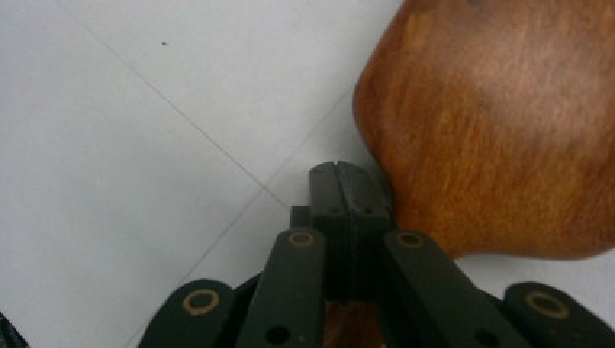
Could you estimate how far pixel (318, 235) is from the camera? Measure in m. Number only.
0.072

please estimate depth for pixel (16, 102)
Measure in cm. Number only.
13.9

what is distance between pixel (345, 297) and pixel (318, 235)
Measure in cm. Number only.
1.9

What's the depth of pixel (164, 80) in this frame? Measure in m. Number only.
0.133

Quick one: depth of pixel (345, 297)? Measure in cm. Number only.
7.7

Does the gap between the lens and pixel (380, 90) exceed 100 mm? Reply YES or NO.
NO

